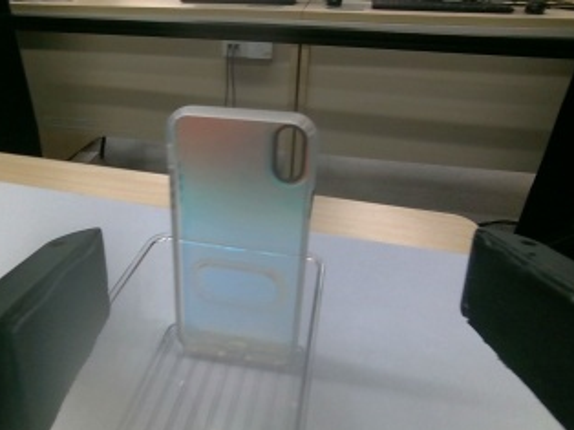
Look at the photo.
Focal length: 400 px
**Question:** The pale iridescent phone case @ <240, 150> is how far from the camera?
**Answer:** Close to 194mm.

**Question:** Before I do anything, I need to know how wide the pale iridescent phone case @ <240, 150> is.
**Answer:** 73mm or so.

